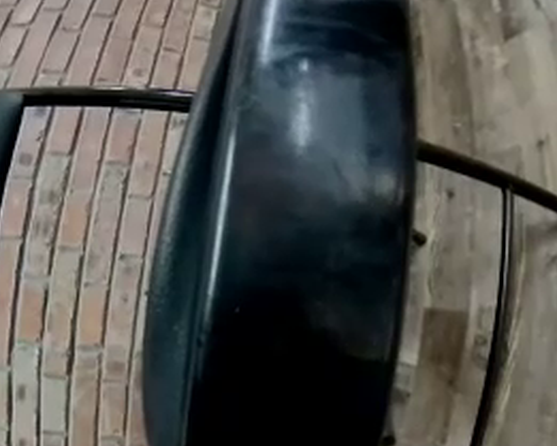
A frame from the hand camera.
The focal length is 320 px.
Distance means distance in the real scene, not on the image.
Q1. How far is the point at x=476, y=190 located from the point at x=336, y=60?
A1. About 0.604 metres, straight-line.

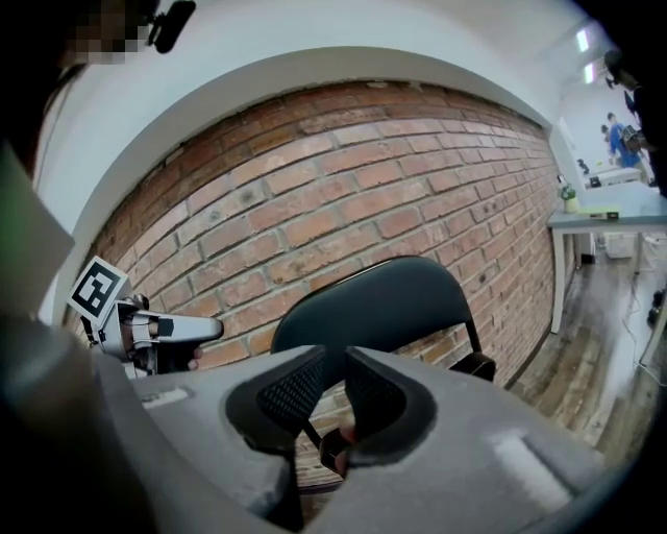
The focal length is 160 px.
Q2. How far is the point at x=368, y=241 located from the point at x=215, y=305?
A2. About 0.360 metres, straight-line.

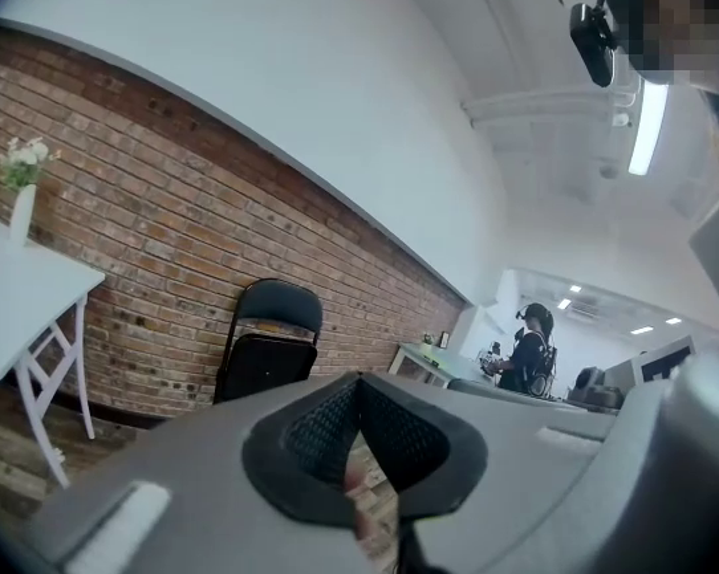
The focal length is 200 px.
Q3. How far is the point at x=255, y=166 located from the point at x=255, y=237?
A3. About 0.294 metres, straight-line.

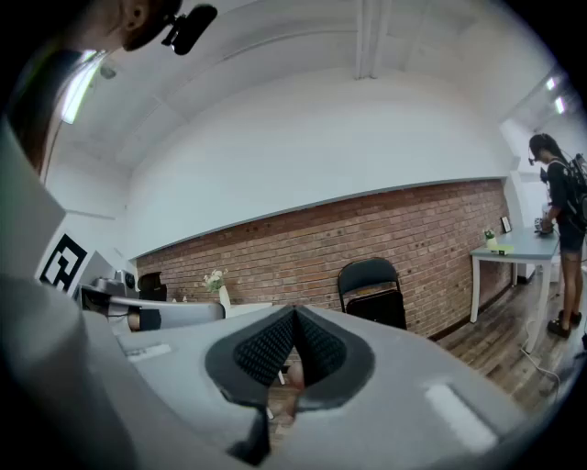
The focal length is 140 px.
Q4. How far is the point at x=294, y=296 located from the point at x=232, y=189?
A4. About 0.982 metres, straight-line.

